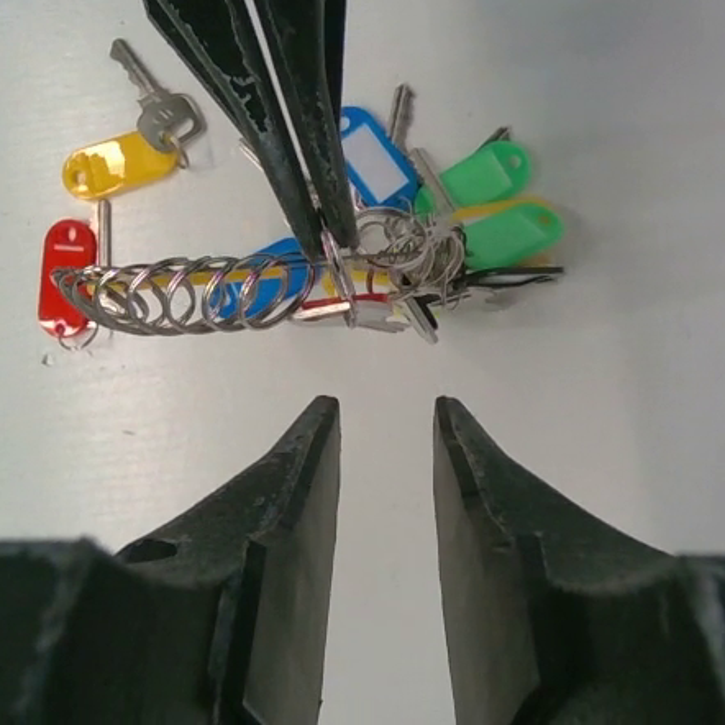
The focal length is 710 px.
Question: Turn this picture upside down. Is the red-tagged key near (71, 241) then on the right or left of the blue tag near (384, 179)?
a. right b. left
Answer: a

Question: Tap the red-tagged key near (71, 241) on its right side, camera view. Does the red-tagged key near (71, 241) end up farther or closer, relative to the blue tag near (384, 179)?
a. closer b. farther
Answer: b

